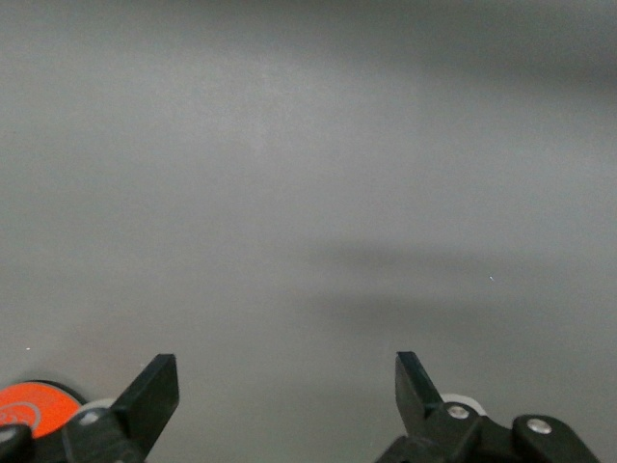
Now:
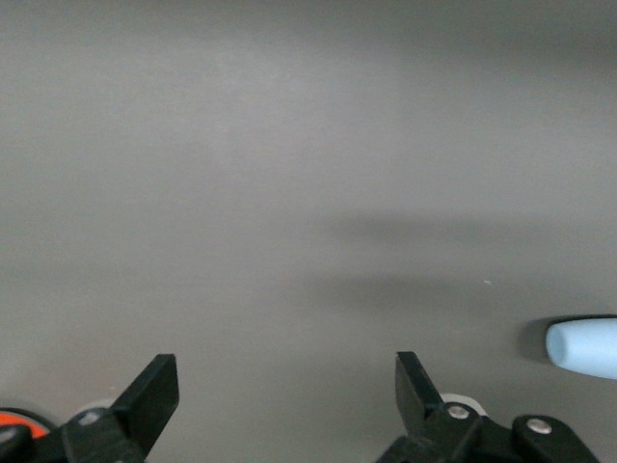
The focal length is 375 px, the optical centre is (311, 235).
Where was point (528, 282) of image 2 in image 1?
[530, 279]
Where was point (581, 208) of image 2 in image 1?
[578, 215]
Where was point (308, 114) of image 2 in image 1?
[341, 121]
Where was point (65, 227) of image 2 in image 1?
[114, 213]
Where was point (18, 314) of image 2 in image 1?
[63, 292]
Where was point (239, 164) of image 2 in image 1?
[277, 163]
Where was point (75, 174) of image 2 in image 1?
[129, 165]
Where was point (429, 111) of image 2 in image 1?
[447, 124]
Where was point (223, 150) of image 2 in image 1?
[264, 150]
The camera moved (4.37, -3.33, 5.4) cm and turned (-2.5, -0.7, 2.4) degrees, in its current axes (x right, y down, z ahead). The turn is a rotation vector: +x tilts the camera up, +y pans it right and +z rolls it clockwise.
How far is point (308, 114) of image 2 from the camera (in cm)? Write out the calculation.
Match in image 1: (341, 121)
Lens distortion: small
Corrected for the turn = (341, 121) rotated by (2.5, 0.7, -2.4) degrees = (341, 101)
Disparity in x = 341 - 308 = 33 px
Pixels from centre = 341 - 311 = 30 px
Depth = (focal length * move right - pixels from centre * move ahead) / disparity = (375 * 4.37 - 30 * 5.4) / 33 = (1638.75 - 162) / 33 = 1476.75 / 33 = 44.8 cm
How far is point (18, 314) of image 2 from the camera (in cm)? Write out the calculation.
Match in image 1: (63, 292)
Lens distortion: small
Corrected for the turn = (63, 292) rotated by (2.5, 0.7, -2.4) degrees = (73, 285)
Disparity in x = 73 - 18 = 55 px
Pixels from centre = 73 - 311 = -238 px
Depth = (focal length * move right - pixels from centre * move ahead) / disparity = (375 * 4.37 - (-238) * 5.4) / 55 = (1638.75 - (-1285.2)) / 55 = 2923.95 / 55 = 53.2 cm
